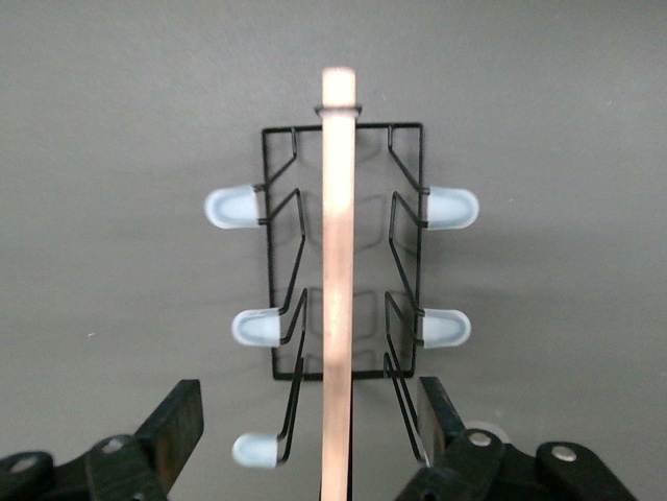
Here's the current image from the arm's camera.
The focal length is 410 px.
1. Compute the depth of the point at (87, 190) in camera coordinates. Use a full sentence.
The estimated depth of the point at (87, 190) from the camera is 35.5 centimeters.
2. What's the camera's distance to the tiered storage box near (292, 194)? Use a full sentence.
This photo doesn't show any tiered storage box.
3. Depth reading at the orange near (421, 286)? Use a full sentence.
I don't see any orange in this image.
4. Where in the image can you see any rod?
(338, 282)
